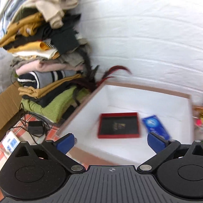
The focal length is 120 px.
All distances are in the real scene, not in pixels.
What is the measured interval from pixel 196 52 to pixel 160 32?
137 mm

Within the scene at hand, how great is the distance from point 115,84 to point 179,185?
386 millimetres

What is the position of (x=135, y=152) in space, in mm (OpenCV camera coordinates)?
(96, 148, 305)

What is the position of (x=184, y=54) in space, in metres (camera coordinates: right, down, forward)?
(0.263, -0.158, 0.282)

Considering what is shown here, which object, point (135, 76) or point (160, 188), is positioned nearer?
point (160, 188)

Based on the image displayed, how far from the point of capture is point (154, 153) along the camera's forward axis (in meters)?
0.29

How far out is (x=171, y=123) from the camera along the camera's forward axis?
349 mm

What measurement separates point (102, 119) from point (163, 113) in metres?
0.22

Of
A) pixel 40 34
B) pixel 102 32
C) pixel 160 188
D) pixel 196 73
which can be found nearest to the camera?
pixel 160 188

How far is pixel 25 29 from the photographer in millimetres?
226

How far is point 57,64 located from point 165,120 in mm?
425

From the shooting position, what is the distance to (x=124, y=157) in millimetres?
300

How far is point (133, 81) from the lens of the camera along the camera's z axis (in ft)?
1.44

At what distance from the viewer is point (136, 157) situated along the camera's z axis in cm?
29.1

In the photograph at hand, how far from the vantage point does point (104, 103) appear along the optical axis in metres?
0.44

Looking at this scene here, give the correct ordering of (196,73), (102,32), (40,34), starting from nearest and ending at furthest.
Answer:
(40,34) < (196,73) < (102,32)

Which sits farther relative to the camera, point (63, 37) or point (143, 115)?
point (143, 115)

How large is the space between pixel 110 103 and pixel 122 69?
14.3 cm

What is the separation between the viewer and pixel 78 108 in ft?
1.05

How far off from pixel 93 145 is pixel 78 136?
2.33 inches

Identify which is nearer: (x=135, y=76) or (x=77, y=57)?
(x=77, y=57)

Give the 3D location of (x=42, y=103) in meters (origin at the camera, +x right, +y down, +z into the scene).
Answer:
(-0.201, 0.004, 0.360)

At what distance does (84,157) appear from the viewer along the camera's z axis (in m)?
0.25
